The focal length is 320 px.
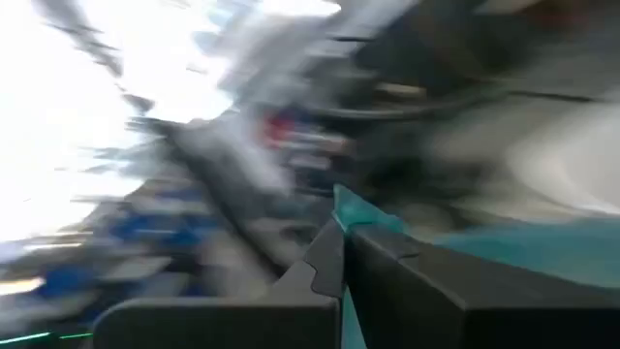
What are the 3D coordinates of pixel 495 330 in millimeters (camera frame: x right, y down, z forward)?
(21, 18, 35)

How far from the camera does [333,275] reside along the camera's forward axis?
0.07 metres

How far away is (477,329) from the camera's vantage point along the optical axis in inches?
1.41

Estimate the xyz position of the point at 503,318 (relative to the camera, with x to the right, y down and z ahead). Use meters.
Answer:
(0.022, 0.016, 0.035)

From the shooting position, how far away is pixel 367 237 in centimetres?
8.1

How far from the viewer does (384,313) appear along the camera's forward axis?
0.215 feet

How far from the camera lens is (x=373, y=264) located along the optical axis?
0.239 ft

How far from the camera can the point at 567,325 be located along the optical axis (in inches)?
1.38

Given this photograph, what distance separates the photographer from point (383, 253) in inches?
2.68

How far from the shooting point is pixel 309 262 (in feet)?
0.24

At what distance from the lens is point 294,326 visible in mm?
35
